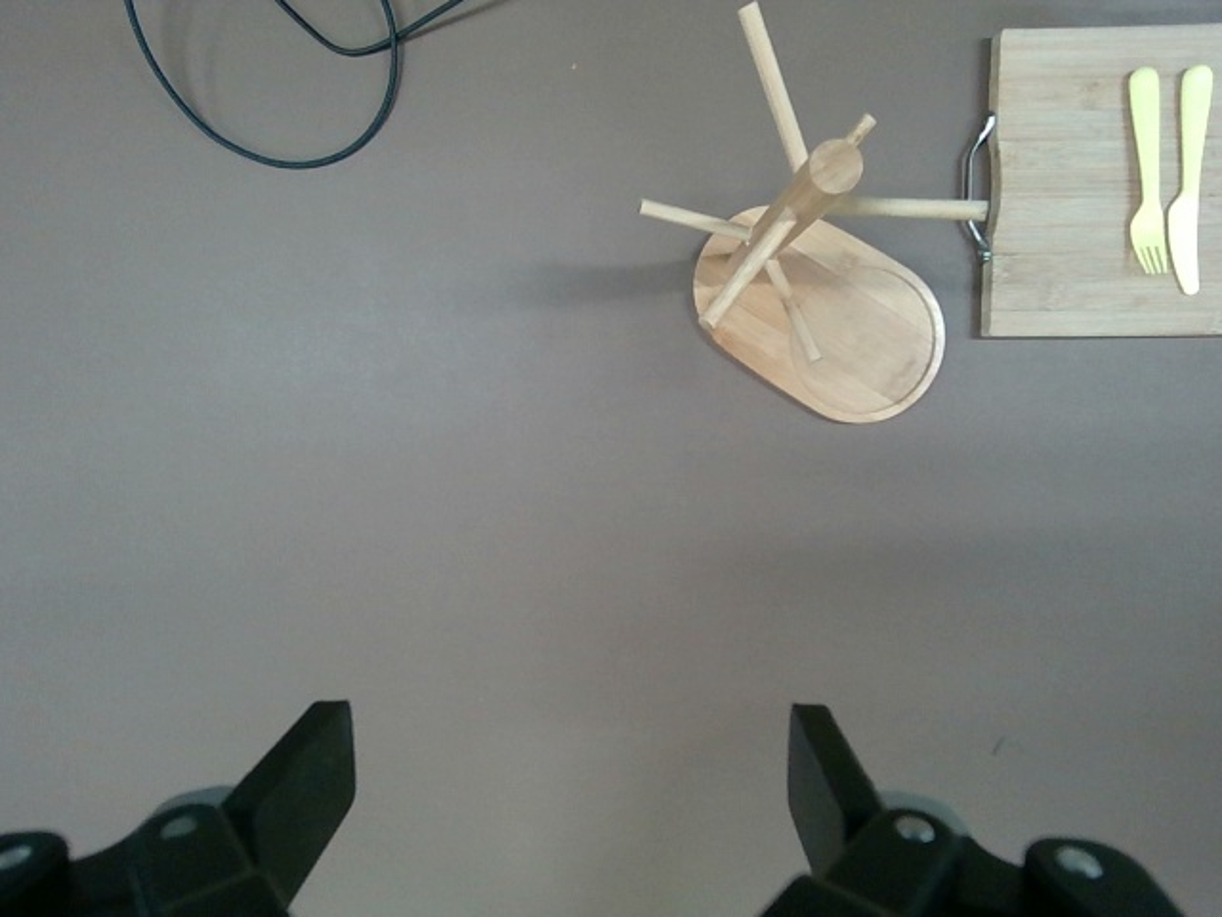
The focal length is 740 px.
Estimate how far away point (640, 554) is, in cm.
64.3
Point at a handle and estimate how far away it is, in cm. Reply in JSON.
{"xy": [1190, 148], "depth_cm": 57.8}
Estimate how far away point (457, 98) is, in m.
0.606
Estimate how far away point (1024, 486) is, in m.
0.630
